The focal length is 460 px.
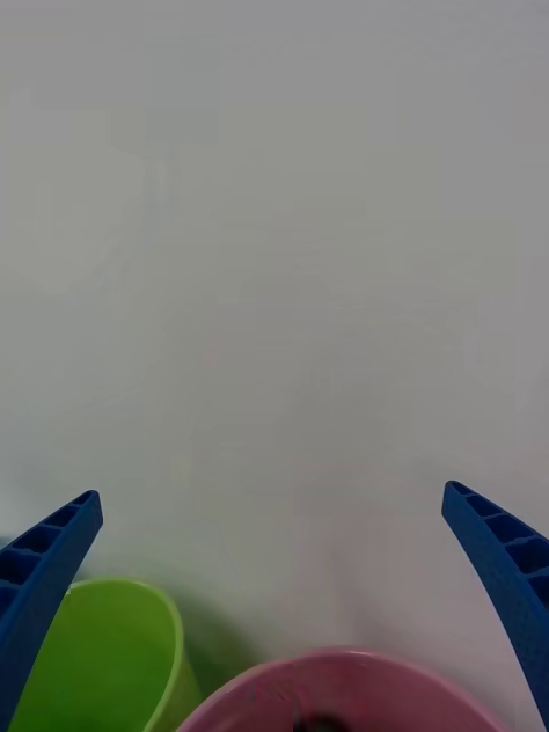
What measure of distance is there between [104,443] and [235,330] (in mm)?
141

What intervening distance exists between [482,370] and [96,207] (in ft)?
0.729

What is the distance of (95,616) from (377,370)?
265 millimetres

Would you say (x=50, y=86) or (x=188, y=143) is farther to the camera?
(x=50, y=86)

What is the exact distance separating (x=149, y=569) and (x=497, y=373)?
0.278 meters

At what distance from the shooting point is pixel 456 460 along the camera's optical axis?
198 mm

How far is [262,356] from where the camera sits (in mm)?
232

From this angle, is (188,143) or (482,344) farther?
(188,143)

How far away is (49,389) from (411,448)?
0.255 m

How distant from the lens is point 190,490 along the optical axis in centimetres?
28.1

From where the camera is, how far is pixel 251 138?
0.207 metres

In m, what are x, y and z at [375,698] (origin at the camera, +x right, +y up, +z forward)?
(0.050, -0.164, 0.220)

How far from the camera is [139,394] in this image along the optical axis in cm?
28.1

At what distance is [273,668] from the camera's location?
8.80 inches

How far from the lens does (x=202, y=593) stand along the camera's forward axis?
31.0cm

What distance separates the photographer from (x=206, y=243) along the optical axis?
0.232 metres

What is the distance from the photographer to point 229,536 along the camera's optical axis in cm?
27.7

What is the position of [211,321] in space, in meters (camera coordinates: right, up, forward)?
(-0.033, 0.024, 0.242)

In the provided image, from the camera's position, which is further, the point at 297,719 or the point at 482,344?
the point at 297,719

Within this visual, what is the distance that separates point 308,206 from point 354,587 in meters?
0.195

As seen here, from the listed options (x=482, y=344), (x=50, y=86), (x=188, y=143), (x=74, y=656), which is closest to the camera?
(x=482, y=344)

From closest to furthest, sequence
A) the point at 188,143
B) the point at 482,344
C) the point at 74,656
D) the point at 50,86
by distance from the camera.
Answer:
the point at 482,344, the point at 188,143, the point at 50,86, the point at 74,656

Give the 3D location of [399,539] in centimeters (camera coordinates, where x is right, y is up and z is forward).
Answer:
(6.0, -8.4, 21.9)
